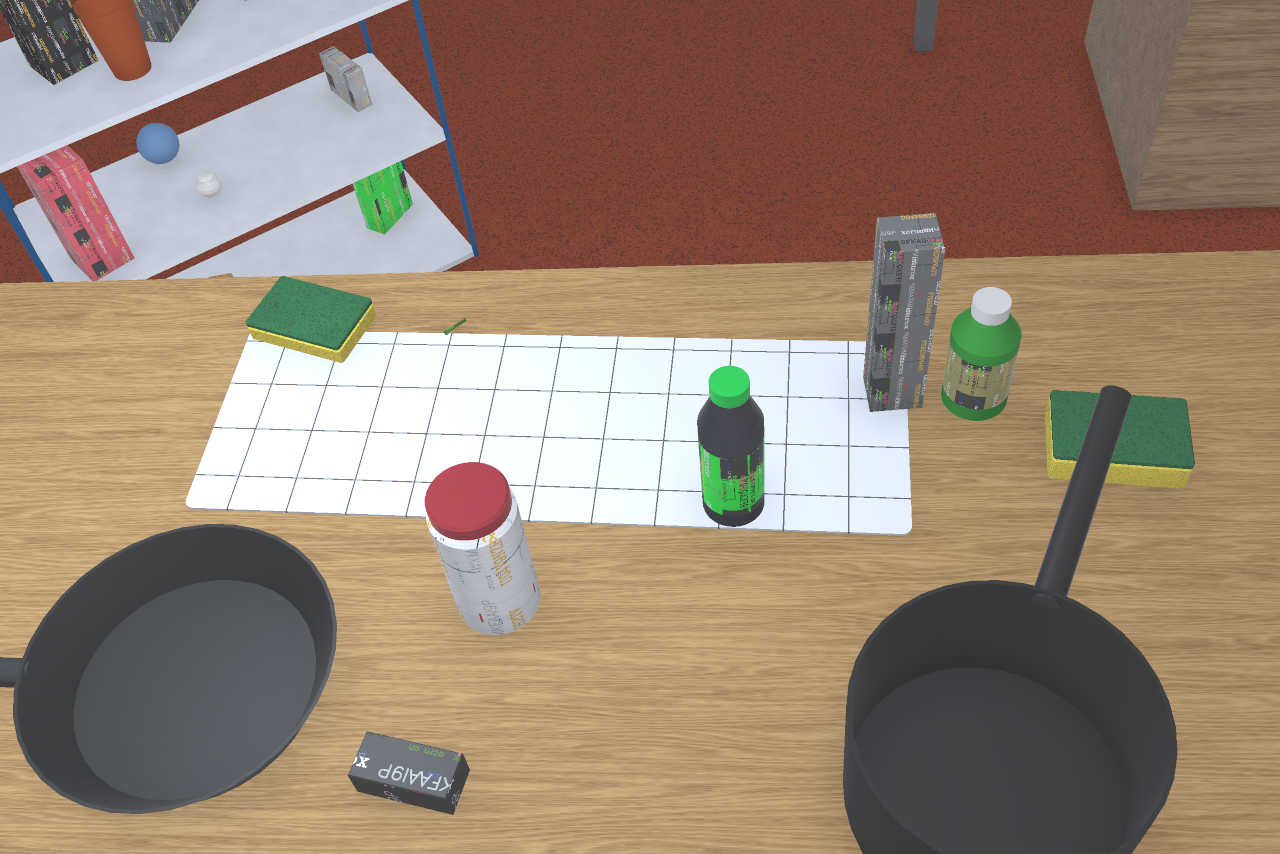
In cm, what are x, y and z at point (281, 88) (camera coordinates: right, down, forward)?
(-74.5, -70.3, 269.2)

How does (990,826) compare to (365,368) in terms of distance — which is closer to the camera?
(990,826)

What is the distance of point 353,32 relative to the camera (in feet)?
9.183

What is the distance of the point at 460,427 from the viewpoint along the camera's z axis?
3.722ft

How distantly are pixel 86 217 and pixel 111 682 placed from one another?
3.604ft

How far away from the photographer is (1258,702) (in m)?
0.922

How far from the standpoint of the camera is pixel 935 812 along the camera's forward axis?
2.908 feet

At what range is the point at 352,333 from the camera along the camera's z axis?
1193mm

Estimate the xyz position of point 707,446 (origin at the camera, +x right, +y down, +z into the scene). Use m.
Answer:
(0.051, 0.015, 0.977)

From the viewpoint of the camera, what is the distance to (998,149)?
2.401 meters

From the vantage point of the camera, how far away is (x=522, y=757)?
939mm

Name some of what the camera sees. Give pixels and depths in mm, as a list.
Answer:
- pot (1010, 708): 929 mm
- bottle (731, 450): 968 mm

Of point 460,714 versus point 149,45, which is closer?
point 460,714

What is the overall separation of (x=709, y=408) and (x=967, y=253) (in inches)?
55.41

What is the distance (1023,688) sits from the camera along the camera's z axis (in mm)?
938

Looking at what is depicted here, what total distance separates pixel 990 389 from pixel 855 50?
1725 mm

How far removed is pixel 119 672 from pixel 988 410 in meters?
0.730

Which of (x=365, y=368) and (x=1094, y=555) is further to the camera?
(x=365, y=368)
